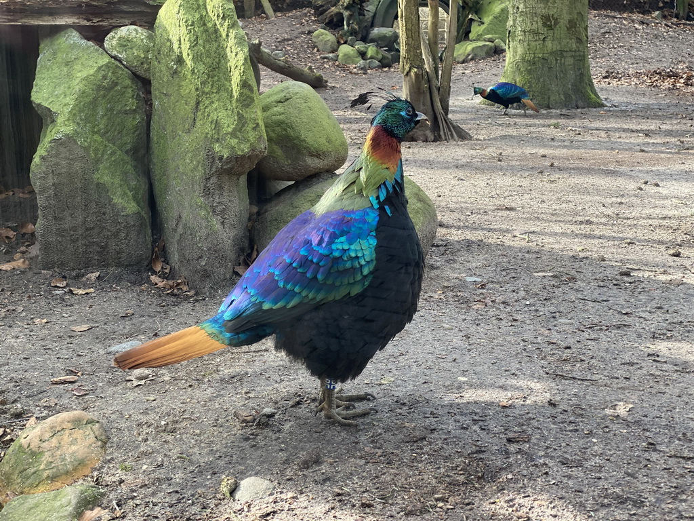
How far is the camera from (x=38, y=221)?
4781mm

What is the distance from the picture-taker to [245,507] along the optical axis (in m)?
2.52

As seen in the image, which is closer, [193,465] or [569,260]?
[193,465]

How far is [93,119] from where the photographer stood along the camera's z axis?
477 centimetres

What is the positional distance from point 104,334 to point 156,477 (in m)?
1.69

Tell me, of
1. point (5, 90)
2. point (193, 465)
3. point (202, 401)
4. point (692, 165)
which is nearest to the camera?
point (193, 465)

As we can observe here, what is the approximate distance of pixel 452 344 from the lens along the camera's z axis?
12.8ft

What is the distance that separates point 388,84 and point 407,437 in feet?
39.7

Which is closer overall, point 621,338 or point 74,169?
point 621,338

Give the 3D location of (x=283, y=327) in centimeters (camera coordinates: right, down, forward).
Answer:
(-25, 26, 281)

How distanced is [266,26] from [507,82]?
796cm

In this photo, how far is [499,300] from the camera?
4.54 metres

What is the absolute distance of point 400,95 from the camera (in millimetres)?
12078

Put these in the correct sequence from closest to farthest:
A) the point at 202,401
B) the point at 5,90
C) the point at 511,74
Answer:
the point at 202,401 → the point at 5,90 → the point at 511,74

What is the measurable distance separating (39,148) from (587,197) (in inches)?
182

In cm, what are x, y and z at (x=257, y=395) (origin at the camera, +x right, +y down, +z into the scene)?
(-42, 63, 337)

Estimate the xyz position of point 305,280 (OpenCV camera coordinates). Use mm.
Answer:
(-157, 75, 2711)

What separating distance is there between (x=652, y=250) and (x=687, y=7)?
17096 millimetres

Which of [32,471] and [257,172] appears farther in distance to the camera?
[257,172]

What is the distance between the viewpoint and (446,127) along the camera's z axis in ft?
30.0

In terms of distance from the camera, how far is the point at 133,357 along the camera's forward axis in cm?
263

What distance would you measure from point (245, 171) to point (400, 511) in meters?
2.82

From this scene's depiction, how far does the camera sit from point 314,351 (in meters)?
2.77
